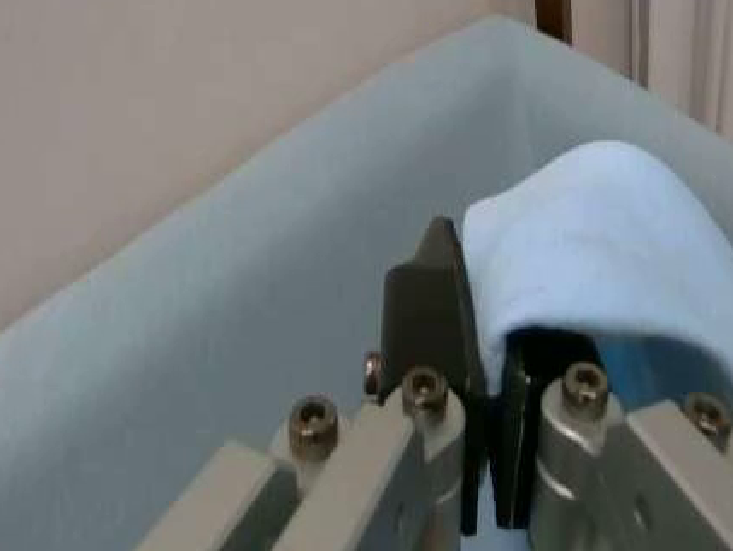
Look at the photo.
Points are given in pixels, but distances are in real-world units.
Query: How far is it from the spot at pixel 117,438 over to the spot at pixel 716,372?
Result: Around 398 mm
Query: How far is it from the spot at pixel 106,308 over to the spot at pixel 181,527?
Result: Around 399 mm
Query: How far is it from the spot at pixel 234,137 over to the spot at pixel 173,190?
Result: Around 68 mm
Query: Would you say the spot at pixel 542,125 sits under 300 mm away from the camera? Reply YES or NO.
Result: NO
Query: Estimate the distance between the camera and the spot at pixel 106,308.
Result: Around 432 mm
